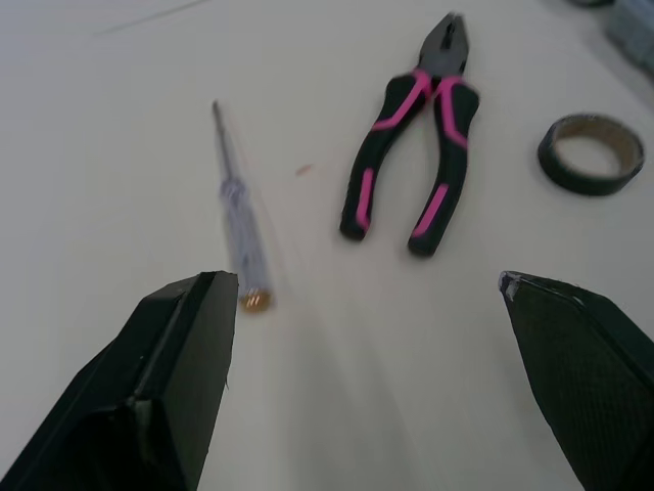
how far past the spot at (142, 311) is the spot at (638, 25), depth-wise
roughly 15.1 centimetres

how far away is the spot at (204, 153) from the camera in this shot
roughly 22.9 centimetres

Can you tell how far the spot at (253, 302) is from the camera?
roughly 17.7 centimetres

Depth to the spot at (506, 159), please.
roughly 21.2 centimetres

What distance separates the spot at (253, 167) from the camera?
roughly 22.0 centimetres

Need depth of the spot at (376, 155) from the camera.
roughly 19.9 centimetres

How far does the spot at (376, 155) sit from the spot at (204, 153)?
roughly 10.0 centimetres

